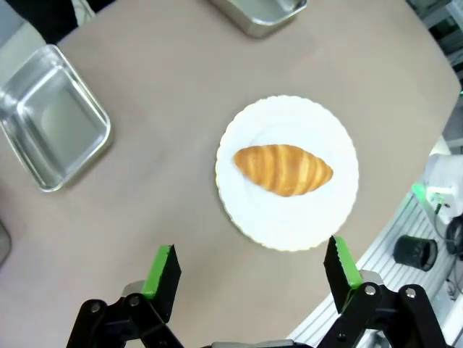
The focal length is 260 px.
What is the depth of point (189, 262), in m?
0.34
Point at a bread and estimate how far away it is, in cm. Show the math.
Pixel: (283, 169)
Endpoints: (270, 191), (293, 145)
Size in the image = √((293 - 270)² + (191 - 145)²) = 51 px
Actual size ≈ 6.9 cm
Distance from the camera = focal length · actual size / size in the image = 260 · 6.9 / 51 = 35.2 cm
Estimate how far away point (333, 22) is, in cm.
41.4
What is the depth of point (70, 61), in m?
0.32
